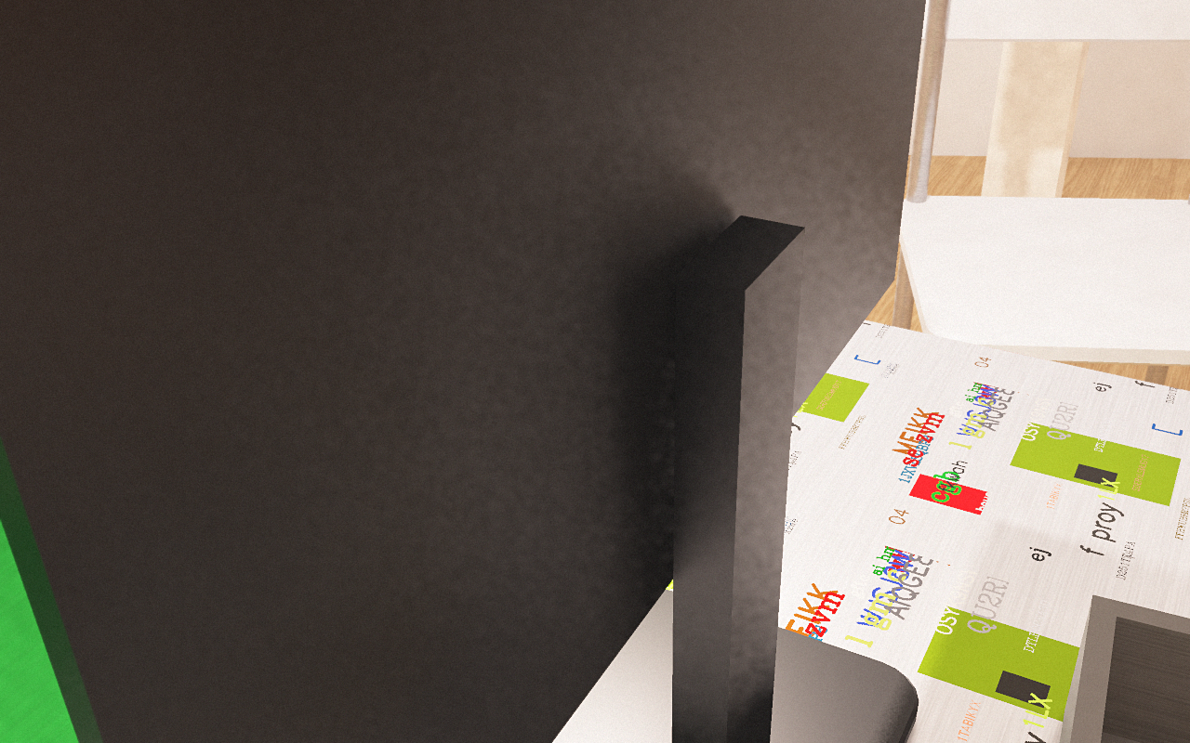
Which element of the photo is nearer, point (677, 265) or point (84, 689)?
point (84, 689)

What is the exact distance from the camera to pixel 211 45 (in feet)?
0.68

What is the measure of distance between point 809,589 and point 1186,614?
0.665ft

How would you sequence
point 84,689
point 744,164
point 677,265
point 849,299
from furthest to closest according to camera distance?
1. point 849,299
2. point 744,164
3. point 677,265
4. point 84,689

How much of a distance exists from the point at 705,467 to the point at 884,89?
0.24 metres

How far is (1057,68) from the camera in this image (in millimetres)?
2274

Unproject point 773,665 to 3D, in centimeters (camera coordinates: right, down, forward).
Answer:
(8.0, 13.2, 54.4)

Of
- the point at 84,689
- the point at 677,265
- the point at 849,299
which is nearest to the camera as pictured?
the point at 84,689

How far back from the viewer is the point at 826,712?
594mm

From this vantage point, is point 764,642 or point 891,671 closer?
point 764,642

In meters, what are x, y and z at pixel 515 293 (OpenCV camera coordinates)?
(-0.021, -0.021, 0.318)

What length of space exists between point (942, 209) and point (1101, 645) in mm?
1217

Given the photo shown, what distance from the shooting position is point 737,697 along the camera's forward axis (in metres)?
0.50

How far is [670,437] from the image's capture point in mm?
441

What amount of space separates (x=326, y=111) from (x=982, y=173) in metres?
2.96

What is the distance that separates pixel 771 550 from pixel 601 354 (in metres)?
0.16

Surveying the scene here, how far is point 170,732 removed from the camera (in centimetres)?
23.8

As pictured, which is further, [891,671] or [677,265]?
[891,671]

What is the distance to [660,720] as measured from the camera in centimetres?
59.3

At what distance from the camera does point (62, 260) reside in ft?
0.62

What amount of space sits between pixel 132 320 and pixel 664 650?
46.9cm

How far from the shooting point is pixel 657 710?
598mm

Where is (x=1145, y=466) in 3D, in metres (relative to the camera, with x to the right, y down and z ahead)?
(0.353, 0.061, 0.778)
